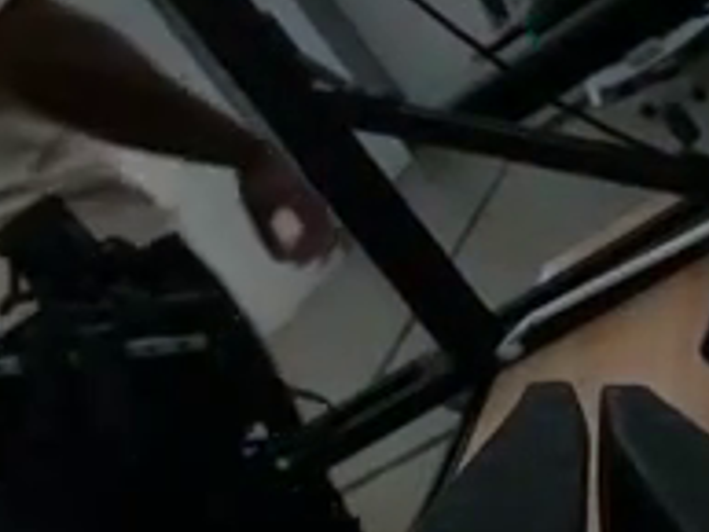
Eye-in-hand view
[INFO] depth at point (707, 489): 0.080 meters.
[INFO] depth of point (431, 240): 0.850 meters.
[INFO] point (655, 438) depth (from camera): 0.090 meters.
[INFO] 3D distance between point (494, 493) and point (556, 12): 1.216 meters.
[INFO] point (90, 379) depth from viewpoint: 0.933 meters.
